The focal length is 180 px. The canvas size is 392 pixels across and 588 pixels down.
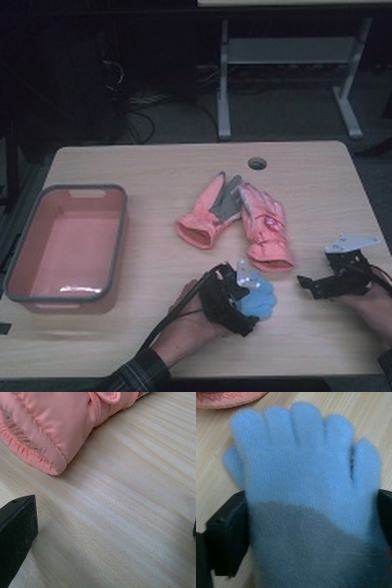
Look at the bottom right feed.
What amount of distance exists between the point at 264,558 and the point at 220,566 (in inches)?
0.67

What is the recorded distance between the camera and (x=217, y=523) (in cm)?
6.4

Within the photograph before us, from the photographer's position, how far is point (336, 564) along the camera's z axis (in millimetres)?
72

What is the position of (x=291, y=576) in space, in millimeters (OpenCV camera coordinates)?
(-1, 35, 71)

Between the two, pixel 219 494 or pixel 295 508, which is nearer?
pixel 295 508

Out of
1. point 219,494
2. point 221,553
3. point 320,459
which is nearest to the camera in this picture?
point 221,553

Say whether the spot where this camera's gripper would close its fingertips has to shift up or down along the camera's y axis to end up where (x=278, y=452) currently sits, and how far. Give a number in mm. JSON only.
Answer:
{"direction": "up", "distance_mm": 25}

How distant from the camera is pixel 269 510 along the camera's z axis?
80 mm

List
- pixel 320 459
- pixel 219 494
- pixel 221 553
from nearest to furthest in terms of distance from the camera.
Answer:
pixel 221 553 → pixel 320 459 → pixel 219 494

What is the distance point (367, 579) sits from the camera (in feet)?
0.240

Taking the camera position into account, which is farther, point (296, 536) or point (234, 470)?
point (234, 470)

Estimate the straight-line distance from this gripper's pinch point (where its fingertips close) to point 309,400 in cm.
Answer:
7.5

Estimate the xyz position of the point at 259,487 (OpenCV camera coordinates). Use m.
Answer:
(-0.016, -0.001, 0.084)

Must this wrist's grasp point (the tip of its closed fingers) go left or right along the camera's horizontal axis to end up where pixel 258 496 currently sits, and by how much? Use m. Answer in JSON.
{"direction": "left", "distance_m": 0.030}

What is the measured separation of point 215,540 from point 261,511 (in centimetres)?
2.3

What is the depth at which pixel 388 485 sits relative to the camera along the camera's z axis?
10.7cm

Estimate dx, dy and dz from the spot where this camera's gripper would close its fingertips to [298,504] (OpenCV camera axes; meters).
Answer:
(-0.012, 0.000, -0.032)

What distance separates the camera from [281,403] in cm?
13.0

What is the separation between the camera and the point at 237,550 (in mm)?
71

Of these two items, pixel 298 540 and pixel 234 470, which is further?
pixel 234 470

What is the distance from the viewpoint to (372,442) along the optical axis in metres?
0.119

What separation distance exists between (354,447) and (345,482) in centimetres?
2.6

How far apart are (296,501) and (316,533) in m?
0.016

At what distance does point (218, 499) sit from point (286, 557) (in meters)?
0.061

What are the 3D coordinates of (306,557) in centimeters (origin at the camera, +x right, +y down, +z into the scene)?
(0.5, 2.8, 7.3)

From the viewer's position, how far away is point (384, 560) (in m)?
0.078
